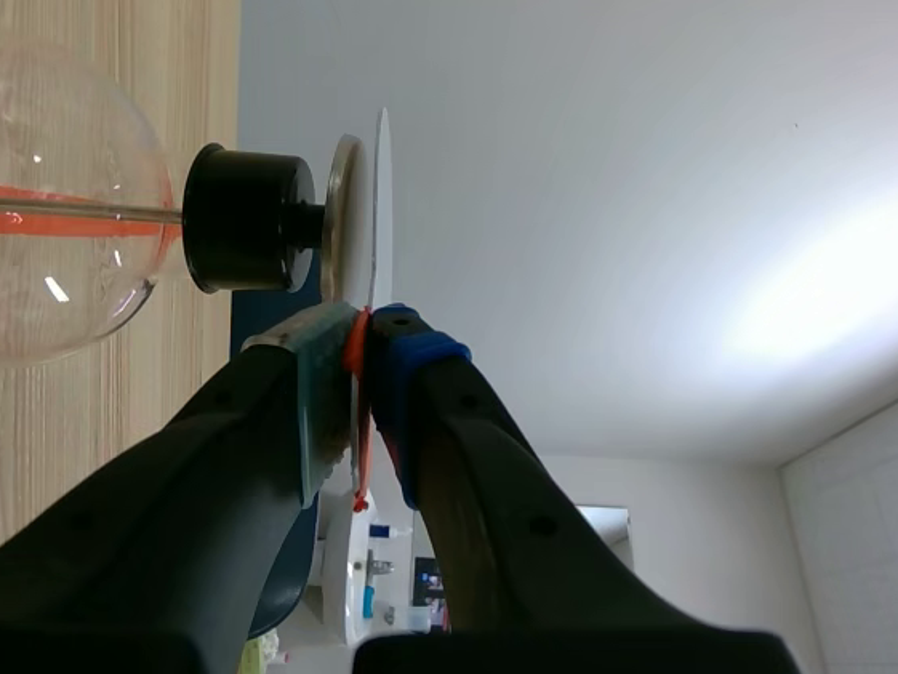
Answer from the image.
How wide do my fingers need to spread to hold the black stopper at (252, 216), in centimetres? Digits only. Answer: 3.3
